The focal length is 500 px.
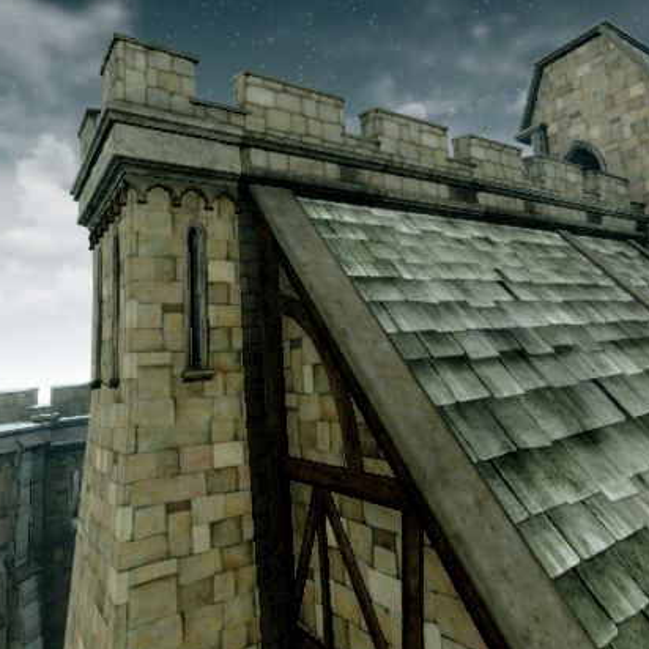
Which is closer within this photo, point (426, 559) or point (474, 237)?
point (426, 559)

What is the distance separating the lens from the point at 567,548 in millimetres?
5524

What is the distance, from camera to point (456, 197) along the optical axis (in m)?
11.6

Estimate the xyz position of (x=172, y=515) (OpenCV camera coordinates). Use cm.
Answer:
(-213, 268, 792)

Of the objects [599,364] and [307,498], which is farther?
[599,364]

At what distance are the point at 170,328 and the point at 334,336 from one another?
9.69 ft

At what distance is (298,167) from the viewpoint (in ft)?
30.8

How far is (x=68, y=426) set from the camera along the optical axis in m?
22.6

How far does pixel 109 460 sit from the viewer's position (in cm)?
868

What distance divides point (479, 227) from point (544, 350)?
14.5ft

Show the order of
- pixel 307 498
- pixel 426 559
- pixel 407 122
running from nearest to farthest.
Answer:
pixel 426 559, pixel 307 498, pixel 407 122

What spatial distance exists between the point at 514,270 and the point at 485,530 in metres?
6.93

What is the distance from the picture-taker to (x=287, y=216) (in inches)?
337

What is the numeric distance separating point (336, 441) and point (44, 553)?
19211 mm

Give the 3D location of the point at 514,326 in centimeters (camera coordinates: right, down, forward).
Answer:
(341, 2, 878)

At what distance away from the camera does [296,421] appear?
8149 mm

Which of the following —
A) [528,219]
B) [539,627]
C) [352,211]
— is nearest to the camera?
[539,627]

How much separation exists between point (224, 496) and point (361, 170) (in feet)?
21.3

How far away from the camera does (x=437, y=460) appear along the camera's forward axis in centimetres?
562

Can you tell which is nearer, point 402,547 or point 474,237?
point 402,547

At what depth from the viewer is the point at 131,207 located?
8.07m

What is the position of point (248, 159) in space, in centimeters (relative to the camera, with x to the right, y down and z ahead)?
(-135, -297, 888)

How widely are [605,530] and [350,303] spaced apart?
421cm
